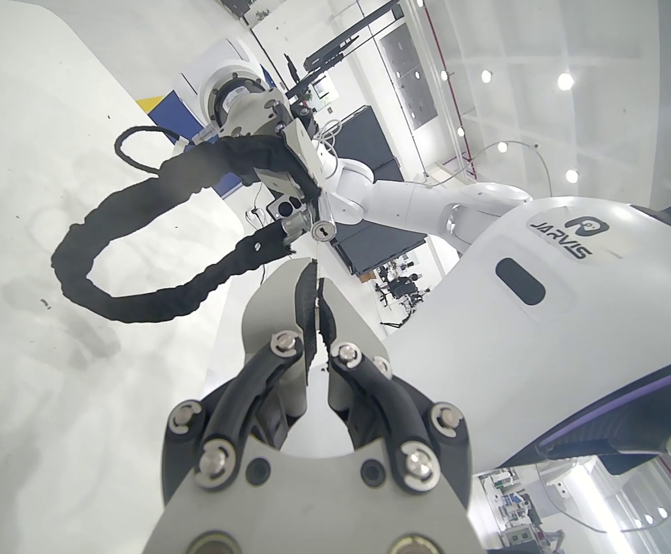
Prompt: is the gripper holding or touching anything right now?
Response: no, there's nothing to be seen between its fingers.

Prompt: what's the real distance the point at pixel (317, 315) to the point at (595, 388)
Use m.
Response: ~0.257 m

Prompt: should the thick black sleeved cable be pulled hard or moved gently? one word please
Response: gently

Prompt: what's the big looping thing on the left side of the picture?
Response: a black sleeved cable

